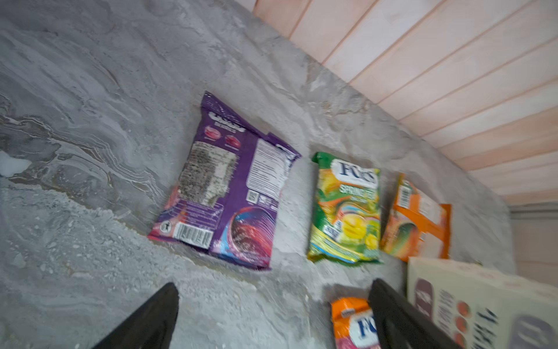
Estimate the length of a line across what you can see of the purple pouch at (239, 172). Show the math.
Real span ≈ 13.9 cm
Edge pixels: (208, 253), (256, 129)
Span in pixels = √((256 − 208)² + (253 − 129)²) = 133 px
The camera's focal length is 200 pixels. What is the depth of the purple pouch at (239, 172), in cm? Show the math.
Distance = focal length × real span ÷ span in pixels = 200 × 13.9 ÷ 133 = 20.9 cm
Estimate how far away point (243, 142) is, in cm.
22.2
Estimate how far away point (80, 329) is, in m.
0.17
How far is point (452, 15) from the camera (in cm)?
24.8
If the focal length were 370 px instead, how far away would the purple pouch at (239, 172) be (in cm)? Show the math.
Distance = focal length × real span ÷ span in pixels = 370 × 13.9 ÷ 133 = 38.7 cm
